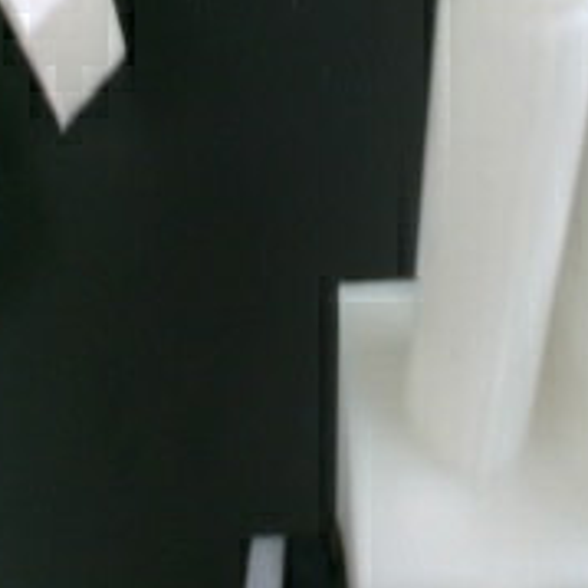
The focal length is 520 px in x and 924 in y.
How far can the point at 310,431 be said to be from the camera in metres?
0.18

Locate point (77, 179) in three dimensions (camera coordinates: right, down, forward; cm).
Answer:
(-8.4, -2.5, 20.7)

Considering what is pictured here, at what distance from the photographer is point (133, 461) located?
0.18m

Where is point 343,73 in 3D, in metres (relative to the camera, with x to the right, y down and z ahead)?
(0.021, -0.052, 0.216)

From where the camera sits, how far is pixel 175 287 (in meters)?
0.19

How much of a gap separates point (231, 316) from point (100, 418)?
0.05 metres

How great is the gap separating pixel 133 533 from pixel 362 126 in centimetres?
12.1

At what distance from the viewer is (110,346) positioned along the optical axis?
18.9 cm

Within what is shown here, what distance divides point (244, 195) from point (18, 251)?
8.4 cm

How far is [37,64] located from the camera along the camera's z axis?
19.7 cm

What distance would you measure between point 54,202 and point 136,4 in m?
0.06

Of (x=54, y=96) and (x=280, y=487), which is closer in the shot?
(x=280, y=487)

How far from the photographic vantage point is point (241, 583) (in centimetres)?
16.7

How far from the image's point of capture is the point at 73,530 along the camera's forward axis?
17.3 centimetres

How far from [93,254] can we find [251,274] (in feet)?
0.19

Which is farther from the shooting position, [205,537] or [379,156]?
[379,156]

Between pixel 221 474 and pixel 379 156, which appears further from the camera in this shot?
pixel 379 156

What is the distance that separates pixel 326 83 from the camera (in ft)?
0.70

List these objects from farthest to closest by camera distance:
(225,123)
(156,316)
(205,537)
(225,123) > (156,316) > (205,537)

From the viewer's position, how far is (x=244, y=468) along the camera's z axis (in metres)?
0.18

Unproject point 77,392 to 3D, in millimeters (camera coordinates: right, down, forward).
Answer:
(-75, 19, 185)

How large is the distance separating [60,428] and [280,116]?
10.4 centimetres

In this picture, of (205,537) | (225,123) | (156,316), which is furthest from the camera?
(225,123)
